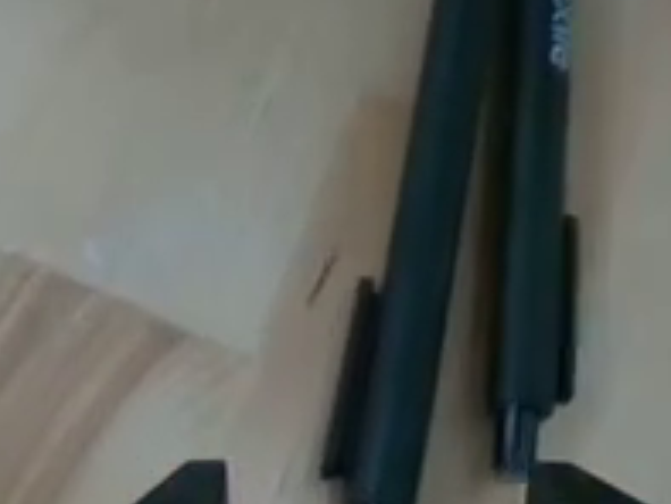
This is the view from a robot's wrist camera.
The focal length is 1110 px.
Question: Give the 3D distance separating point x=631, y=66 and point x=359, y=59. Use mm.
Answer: roughly 48 mm

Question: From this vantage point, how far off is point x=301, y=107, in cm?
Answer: roughly 16.9 cm

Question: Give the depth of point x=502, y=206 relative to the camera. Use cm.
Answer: roughly 17.1 cm

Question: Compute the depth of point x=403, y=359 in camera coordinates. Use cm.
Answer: roughly 15.4 cm

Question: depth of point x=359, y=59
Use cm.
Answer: roughly 17.4 cm

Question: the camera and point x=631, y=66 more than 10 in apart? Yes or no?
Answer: no

